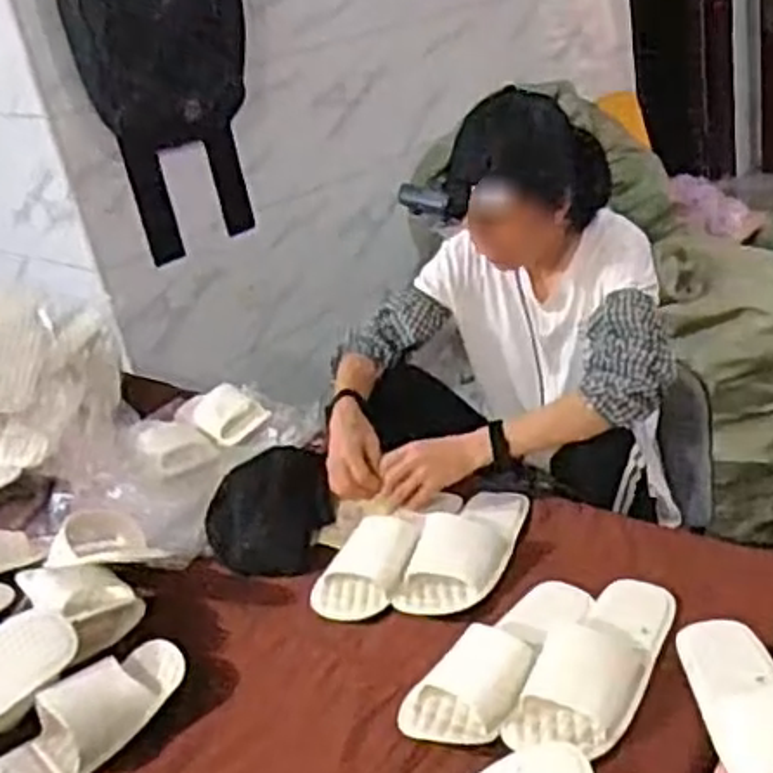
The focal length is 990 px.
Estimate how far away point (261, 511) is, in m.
1.40
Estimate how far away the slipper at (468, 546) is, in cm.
126.9
